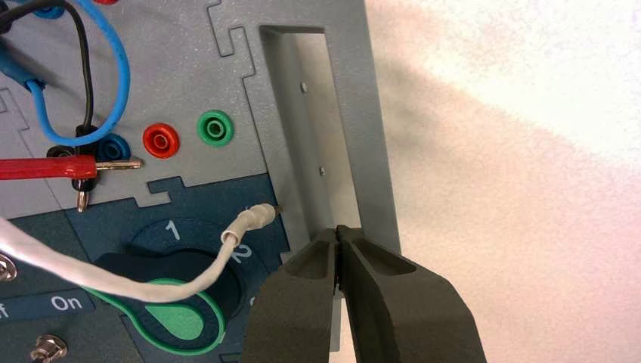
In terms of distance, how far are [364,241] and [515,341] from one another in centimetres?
21.5

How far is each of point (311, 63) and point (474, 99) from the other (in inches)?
3.76

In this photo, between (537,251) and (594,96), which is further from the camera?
(537,251)

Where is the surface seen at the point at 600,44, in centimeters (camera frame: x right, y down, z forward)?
(14.8, -7.2, 16.6)

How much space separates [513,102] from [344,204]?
11.6 centimetres

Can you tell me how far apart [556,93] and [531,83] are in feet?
0.052

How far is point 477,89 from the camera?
181 millimetres

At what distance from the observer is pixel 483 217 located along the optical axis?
0.210 metres

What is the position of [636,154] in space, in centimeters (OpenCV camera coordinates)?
(18.6, -1.7, 18.5)

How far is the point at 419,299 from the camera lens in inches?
2.94

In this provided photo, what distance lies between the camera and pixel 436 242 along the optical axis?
0.724 feet

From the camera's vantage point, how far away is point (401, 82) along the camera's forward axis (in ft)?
0.601

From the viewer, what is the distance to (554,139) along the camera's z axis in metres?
0.186

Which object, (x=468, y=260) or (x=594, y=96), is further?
(x=468, y=260)

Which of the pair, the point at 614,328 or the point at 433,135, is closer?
the point at 433,135

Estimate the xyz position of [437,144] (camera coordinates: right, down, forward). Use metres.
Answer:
(0.074, -0.023, 0.195)

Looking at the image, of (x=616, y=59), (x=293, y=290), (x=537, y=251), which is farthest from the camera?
(x=537, y=251)

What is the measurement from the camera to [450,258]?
0.736 feet

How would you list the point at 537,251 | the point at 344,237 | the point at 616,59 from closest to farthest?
the point at 344,237 → the point at 616,59 → the point at 537,251

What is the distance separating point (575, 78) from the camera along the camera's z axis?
173 millimetres

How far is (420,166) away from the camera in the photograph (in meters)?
0.201

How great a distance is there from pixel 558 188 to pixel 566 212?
0.061 feet

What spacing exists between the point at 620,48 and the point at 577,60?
0.020 metres
